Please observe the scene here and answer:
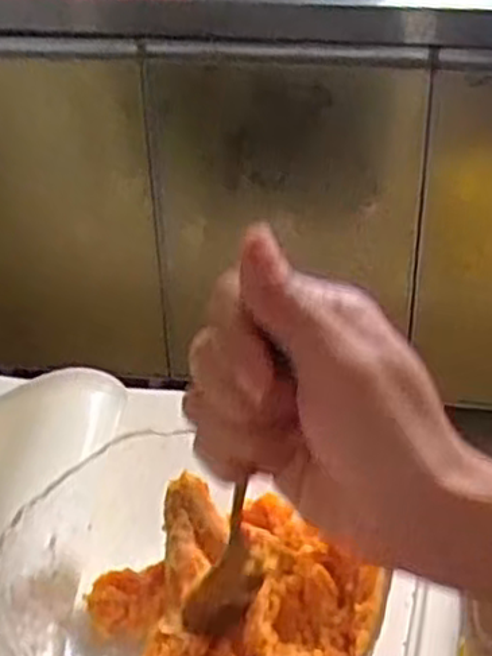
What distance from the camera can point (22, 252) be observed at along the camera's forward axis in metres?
1.600

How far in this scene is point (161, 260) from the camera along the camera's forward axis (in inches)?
62.93

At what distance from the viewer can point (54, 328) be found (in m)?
1.717

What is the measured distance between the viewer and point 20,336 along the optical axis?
171.5 cm

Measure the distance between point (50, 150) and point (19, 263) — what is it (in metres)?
0.270

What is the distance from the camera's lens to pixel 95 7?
1.168 metres

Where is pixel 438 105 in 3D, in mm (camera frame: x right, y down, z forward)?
(344, -398, 1583)

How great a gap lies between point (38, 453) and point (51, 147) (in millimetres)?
1032

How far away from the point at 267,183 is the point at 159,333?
0.413 m

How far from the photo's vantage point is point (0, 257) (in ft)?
5.280

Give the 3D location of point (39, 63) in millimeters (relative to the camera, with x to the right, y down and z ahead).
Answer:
(-296, -380, 1276)

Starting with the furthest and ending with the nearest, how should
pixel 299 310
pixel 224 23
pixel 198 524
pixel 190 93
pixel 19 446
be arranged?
1. pixel 190 93
2. pixel 224 23
3. pixel 19 446
4. pixel 198 524
5. pixel 299 310

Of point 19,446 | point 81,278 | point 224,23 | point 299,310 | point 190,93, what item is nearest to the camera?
point 299,310

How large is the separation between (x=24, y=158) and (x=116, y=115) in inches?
7.73

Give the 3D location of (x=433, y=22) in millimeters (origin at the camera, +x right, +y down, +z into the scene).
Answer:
(239, -391, 1125)

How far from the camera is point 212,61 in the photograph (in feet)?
4.006

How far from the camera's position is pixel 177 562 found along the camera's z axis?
0.405 metres

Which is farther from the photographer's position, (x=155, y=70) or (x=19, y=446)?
(x=155, y=70)

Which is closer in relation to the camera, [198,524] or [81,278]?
[198,524]

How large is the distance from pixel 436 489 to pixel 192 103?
108.8 cm

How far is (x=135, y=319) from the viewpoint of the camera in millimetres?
1714

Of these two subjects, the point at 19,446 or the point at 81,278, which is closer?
the point at 19,446

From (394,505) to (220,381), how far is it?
72mm
